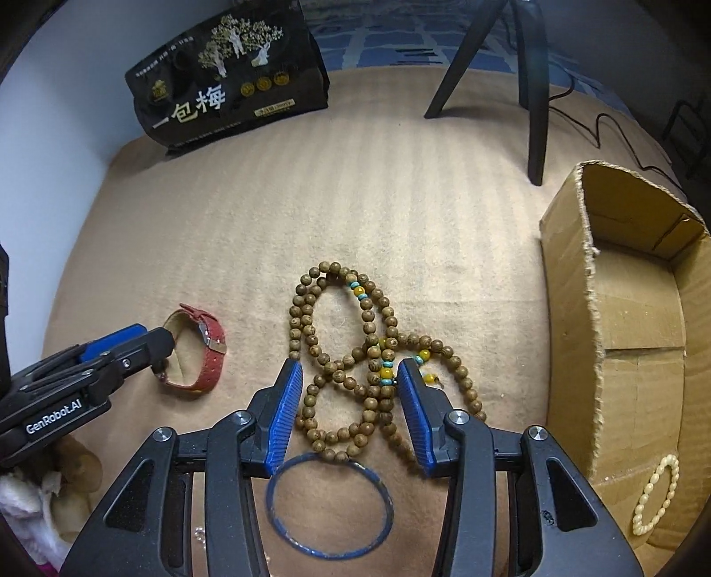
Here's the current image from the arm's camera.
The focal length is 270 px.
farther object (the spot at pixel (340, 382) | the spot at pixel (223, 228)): spot at pixel (223, 228)
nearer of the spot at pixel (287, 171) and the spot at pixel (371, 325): spot at pixel (371, 325)
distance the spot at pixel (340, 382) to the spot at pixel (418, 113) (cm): 24.7
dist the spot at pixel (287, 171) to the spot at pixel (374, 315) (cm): 15.2
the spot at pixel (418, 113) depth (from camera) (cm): 21.8
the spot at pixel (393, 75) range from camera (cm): 25.6
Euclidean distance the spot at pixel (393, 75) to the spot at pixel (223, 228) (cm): 27.5
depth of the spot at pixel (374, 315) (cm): 14.7
